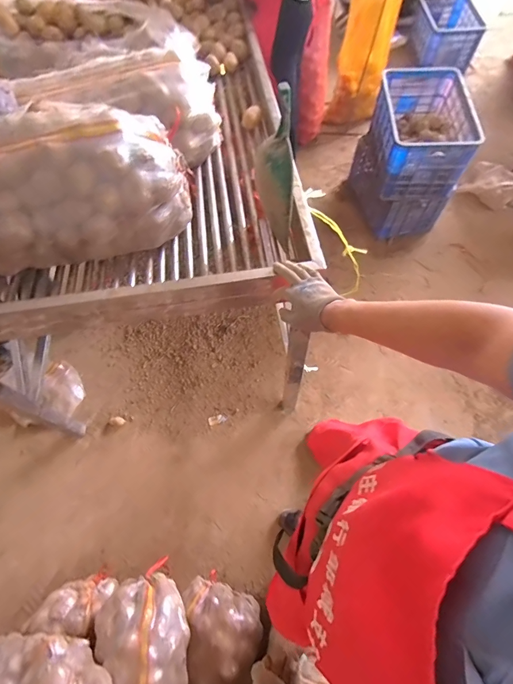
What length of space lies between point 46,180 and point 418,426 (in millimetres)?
1574

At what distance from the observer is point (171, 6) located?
133.3cm

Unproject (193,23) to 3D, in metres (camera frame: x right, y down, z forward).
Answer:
(-0.232, -1.170, 1.250)

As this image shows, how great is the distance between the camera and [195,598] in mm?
1132

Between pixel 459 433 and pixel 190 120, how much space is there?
1550 millimetres

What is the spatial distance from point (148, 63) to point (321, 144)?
1594mm

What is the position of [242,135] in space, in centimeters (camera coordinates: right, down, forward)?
(-4.0, -61.7, 101.7)

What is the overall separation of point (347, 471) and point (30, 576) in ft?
4.521

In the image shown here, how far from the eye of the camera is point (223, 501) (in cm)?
136.0

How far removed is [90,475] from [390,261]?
5.804ft

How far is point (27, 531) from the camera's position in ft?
4.174

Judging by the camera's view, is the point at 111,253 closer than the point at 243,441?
Yes

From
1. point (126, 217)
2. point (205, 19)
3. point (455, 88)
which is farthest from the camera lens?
point (455, 88)

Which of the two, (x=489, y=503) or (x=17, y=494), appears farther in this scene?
(x=17, y=494)

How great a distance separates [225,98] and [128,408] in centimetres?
127.1

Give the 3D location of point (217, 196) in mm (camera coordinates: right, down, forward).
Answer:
(-105, -388, 908)

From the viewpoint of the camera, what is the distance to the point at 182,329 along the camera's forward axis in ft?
5.471

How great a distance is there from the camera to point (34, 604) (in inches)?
47.46

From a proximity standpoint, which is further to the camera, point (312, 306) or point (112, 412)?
point (112, 412)

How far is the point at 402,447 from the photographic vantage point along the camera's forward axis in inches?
19.78

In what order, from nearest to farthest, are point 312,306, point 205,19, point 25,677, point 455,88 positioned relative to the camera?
1. point 312,306
2. point 25,677
3. point 205,19
4. point 455,88

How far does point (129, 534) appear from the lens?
1.295 metres

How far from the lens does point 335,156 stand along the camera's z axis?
2.129 metres
